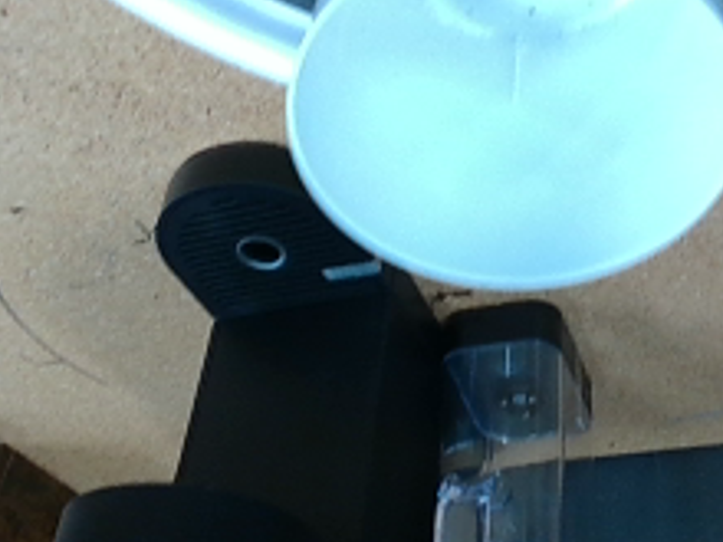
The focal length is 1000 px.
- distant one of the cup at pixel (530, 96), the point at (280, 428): point at (280, 428)
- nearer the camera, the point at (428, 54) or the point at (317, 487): point at (428, 54)
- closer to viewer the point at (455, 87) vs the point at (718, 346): point at (455, 87)
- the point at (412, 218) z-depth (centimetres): 18.9
